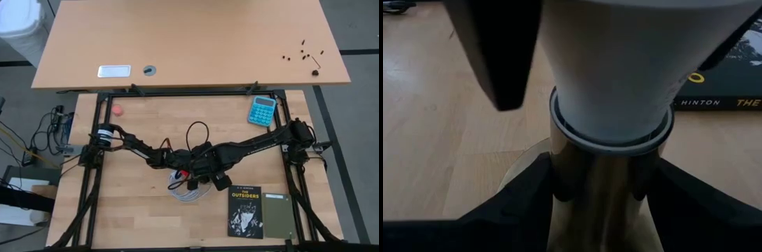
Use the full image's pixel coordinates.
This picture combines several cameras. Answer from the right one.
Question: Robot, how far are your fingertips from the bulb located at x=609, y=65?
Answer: 2.6 inches

